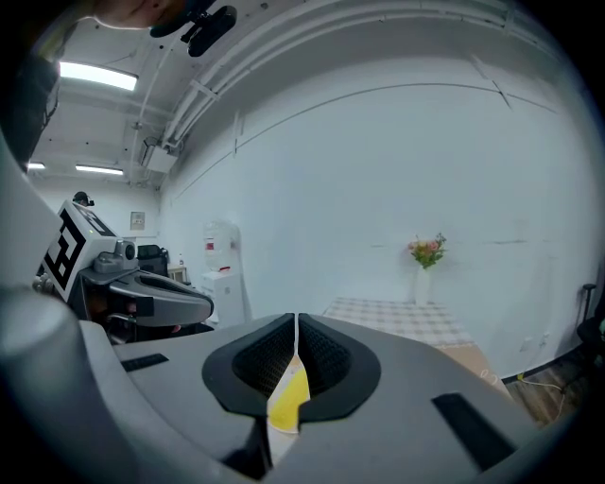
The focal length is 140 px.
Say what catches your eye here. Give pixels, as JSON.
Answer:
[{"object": "corn", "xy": [289, 392]}]

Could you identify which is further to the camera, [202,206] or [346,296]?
[202,206]

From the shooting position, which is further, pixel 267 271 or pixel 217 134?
pixel 217 134

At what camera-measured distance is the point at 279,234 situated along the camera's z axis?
1.051 metres

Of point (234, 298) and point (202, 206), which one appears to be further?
point (202, 206)

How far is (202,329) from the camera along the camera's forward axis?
2.919 ft

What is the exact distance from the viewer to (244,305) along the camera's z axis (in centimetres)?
128.9

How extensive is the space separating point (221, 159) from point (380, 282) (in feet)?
6.584

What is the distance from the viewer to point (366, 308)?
2.107ft

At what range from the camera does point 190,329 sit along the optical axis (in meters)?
0.718

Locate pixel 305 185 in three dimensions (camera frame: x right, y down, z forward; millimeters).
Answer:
(42, -388, 930)

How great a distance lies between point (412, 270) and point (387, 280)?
0.475 ft

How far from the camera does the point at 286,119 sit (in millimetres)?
996

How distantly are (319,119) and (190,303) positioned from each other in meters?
1.240

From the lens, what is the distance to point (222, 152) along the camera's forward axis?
1474mm

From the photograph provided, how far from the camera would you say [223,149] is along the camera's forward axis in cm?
146.7

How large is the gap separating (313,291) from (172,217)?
3.422 m

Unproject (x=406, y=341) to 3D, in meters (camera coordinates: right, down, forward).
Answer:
(0.057, 0.053, 0.058)
